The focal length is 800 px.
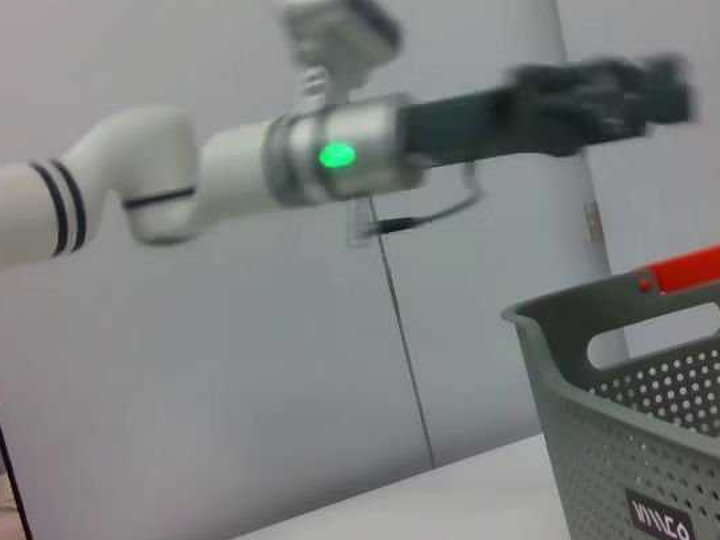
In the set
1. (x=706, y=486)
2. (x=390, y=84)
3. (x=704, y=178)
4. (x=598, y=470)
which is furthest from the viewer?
(x=390, y=84)

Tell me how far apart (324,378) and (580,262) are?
0.320 metres

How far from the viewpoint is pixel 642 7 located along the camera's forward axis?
29.99 inches

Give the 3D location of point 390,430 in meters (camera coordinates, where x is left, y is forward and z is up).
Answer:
(-0.032, 0.875, -0.173)

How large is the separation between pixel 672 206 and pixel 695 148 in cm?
6.6

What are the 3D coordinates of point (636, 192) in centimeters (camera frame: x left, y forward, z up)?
(-28.5, 82.8, 8.0)

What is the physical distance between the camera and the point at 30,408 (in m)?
0.782

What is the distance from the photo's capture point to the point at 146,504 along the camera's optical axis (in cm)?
81.1

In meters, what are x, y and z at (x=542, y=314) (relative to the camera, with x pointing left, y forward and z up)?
(-0.128, 0.567, -0.031)

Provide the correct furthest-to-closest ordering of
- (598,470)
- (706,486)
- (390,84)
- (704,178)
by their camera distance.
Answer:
(390,84) → (704,178) → (598,470) → (706,486)

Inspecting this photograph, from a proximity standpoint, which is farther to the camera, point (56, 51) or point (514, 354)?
point (514, 354)

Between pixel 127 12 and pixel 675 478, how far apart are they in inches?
25.62

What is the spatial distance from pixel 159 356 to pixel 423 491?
293 millimetres

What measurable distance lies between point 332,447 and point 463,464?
5.44 inches

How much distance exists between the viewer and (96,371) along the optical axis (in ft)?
2.612

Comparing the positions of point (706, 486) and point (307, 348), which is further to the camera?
point (307, 348)

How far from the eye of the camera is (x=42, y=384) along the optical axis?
0.784 metres

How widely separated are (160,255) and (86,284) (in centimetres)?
7.5

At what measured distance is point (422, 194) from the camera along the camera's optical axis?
2.855 ft

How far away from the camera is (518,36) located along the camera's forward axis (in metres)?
0.884

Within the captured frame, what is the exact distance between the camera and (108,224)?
79.2cm

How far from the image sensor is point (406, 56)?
857 mm
